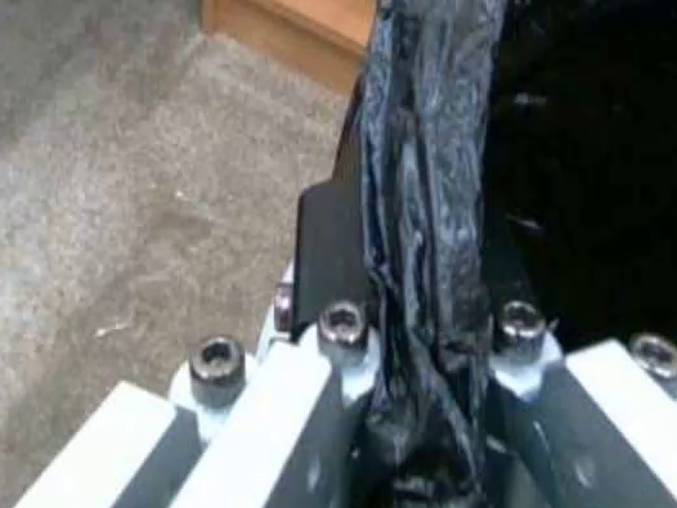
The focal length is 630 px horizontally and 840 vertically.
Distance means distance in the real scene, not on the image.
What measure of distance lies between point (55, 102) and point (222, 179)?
182 mm

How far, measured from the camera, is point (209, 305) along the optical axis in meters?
0.53

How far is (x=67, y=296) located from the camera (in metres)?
0.51

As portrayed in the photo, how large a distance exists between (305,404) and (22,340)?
471mm

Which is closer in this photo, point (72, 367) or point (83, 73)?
point (72, 367)

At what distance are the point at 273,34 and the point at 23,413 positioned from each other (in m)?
0.40

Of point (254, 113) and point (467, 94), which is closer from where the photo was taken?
point (467, 94)

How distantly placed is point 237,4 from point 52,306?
0.33m

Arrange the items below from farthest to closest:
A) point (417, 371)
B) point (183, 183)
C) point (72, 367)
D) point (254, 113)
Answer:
point (254, 113)
point (183, 183)
point (72, 367)
point (417, 371)

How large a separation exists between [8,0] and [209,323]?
15.86 inches

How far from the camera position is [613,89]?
0.20m

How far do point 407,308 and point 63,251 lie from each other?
501mm

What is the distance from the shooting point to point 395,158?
101 millimetres

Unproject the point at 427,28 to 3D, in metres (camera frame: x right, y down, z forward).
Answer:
(0.015, -0.028, 0.103)

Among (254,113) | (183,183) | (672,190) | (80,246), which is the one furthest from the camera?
(254,113)

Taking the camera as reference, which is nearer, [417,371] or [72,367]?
[417,371]

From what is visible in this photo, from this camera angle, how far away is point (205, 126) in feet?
2.10

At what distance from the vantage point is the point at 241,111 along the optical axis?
0.66 metres

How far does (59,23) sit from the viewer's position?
0.68 meters

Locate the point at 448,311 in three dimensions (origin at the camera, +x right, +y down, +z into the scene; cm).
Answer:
(1.6, 0.6, 9.3)

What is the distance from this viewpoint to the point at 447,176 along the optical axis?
0.10 m

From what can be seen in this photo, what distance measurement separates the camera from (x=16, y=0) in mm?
687

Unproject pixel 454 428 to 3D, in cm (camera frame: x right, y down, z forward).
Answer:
(1.6, 1.8, 9.0)
